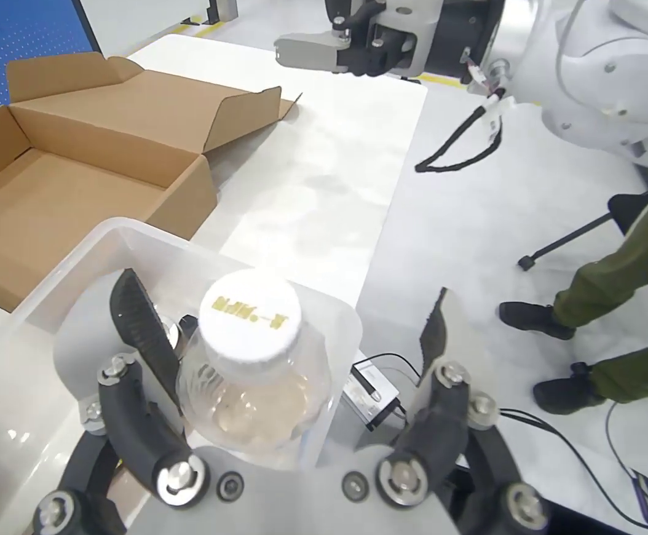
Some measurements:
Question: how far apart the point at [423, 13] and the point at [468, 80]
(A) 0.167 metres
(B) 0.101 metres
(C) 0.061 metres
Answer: C

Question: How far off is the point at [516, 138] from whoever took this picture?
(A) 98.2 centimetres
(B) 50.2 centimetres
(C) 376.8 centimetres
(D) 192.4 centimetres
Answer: D

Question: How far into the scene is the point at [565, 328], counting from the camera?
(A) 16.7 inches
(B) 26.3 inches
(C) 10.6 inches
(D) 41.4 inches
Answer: D

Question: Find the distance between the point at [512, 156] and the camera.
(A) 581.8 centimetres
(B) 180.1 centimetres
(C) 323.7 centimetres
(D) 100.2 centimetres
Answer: B

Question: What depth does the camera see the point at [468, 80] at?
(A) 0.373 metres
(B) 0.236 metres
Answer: B

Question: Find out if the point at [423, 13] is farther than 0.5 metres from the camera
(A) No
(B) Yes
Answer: A

